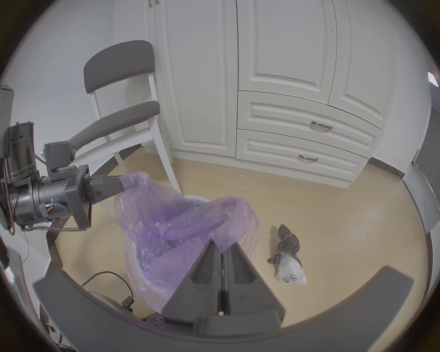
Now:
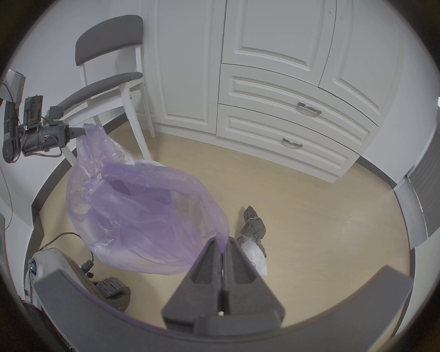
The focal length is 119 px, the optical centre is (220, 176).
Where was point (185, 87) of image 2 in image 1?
[203, 115]
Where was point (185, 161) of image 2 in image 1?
[209, 186]
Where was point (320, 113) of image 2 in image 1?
[331, 128]
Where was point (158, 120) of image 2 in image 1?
[176, 146]
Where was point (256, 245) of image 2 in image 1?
[294, 259]
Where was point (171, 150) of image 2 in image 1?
[192, 175]
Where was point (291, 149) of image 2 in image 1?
[307, 163]
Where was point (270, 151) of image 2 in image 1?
[288, 167]
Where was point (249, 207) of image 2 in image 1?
[282, 225]
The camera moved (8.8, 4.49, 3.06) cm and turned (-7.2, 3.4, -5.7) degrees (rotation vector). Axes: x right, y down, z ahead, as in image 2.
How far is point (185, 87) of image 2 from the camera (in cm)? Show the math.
Match in image 1: (203, 115)
Lens distortion: too large to triangulate
Depth by eye ≈ 49.6 cm
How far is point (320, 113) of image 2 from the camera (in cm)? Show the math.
Match in image 1: (331, 128)
Lens distortion: too large to triangulate
Depth by eye ≈ 36.5 cm
